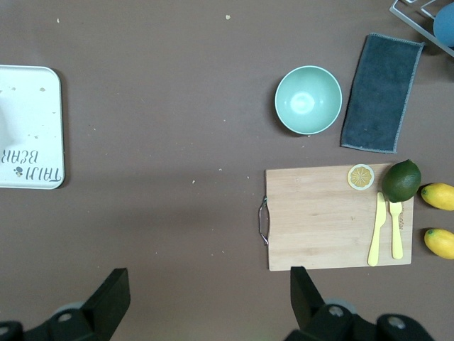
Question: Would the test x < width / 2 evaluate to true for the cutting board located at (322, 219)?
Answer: No.

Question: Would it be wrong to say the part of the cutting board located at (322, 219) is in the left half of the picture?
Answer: Yes.

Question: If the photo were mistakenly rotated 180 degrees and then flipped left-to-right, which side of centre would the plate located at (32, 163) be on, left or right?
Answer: Left.

